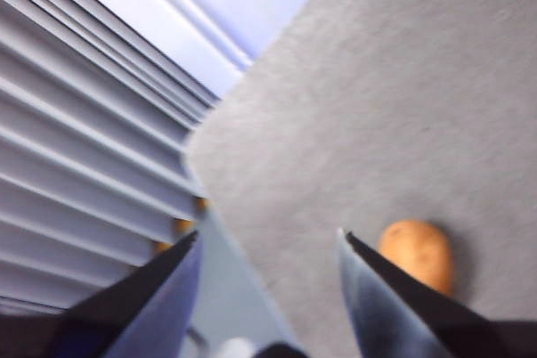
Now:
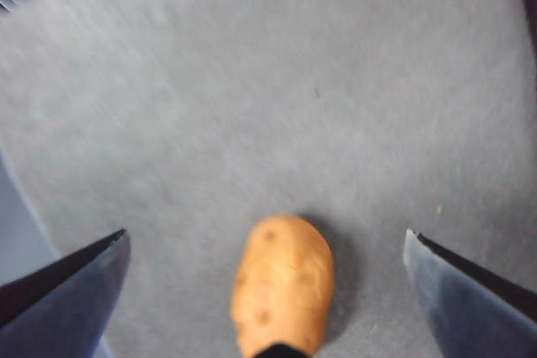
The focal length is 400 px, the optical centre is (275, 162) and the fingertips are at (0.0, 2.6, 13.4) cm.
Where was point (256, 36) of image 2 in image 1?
[375, 97]
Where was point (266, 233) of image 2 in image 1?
[392, 231]
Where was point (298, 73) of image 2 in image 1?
[410, 117]
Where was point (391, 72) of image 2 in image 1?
[486, 102]
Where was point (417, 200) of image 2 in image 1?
[520, 199]
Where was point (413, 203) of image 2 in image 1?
[517, 202]
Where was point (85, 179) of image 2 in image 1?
[266, 217]
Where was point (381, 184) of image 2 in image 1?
[487, 190]
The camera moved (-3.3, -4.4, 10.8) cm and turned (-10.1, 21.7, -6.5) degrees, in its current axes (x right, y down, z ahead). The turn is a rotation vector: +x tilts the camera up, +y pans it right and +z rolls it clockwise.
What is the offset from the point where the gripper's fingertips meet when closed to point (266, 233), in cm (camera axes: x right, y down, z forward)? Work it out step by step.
Same point in image 1: (392, 231)
Lens distortion: small
With the camera's turn undone = (392, 231) rotated by (10.1, -21.7, 6.5) degrees = (232, 162)
Parallax in y = 162 − 233 = -71 px
Pixels from centre = 162 − 162 = 0 px
Depth = (focal length × move down − pixels from centre × move ahead) / parallax = (400 × (-4.4) − 0 × 10.8) / (-71) = (-1760 − 0) / (-71) = -1760 / (-71) = 24.8 cm
Right of the camera = (x − centre x) × depth / focal length = (266 − 275) × 24.8 / 400 = -0.6 cm
Down from the camera = (y − centre y) × depth / focal length = (233 − 162) × 24.8 / 400 = 4.4 cm
Offset = (right, down, depth) − fingertips = (-0.6, 4.4, 24.8) − (0.0, 2.6, 13.4) = (-0.6, 1.8, 11.4) cm
Between the fingers? no
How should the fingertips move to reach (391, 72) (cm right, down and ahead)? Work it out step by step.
Same point in image 1: (486, 102)
Lens distortion: small
With the camera's turn undone = (486, 102) rotated by (10.1, -21.7, 6.5) degrees = (330, 53)
Parallax in x = 330 − 391 = -61 px
Pixels from centre = 330 − 275 = 55 px
Depth = (focal length × move right − pixels from centre × move ahead) / parallax = (400 × (-3.3) − 55 × 10.8) / (-61) = (-1320 − 594) / (-61) = -1914 / (-61) = 31.4 cm
Right of the camera = (x − centre x) × depth / focal length = (391 − 275) × 31.4 / 400 = 9.1 cm
Down from the camera = (y − centre y) × depth / focal length = (72 − 162) × 31.4 / 400 = -7.1 cm
Offset = (right, down, depth) − fingertips = (9.1, -7.1, 31.4) − (0.0, 2.6, 13.4) = (9.1, -9.7, 18.0) cm
Between the fingers? no
